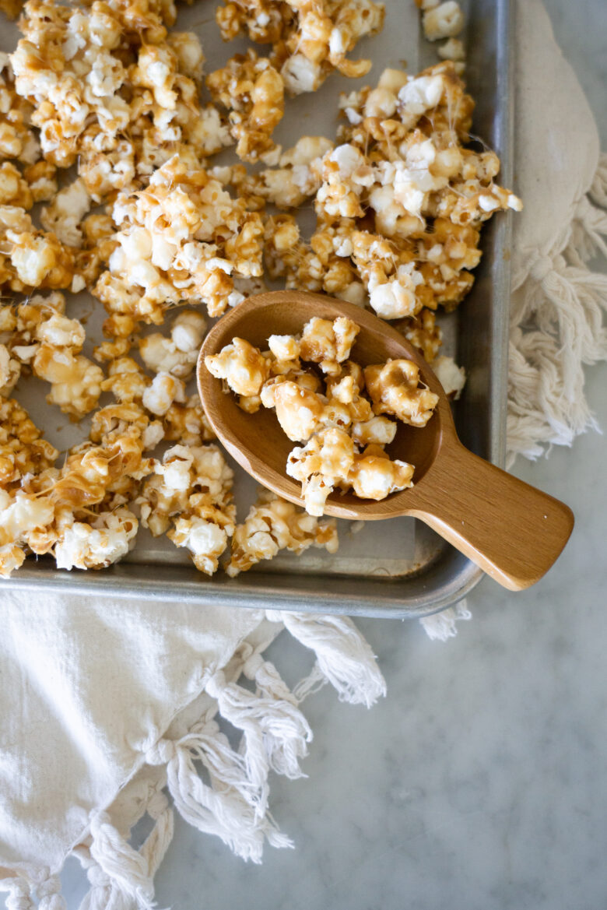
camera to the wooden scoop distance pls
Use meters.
0.452 m
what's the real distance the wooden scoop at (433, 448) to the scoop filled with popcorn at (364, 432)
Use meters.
0.035 m
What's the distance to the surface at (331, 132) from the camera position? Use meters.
0.520 m
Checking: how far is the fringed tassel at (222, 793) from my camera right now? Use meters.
0.513 m
